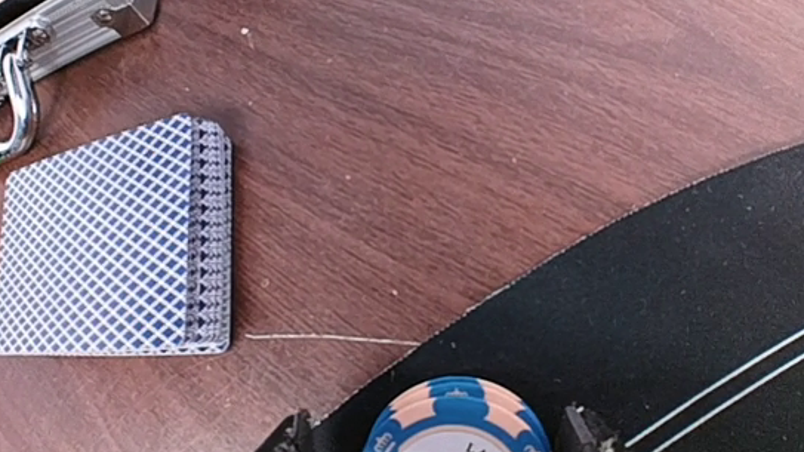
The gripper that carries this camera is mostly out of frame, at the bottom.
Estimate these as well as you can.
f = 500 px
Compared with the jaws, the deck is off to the left.
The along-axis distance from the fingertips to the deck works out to 3 centimetres.
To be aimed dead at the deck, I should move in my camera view up.
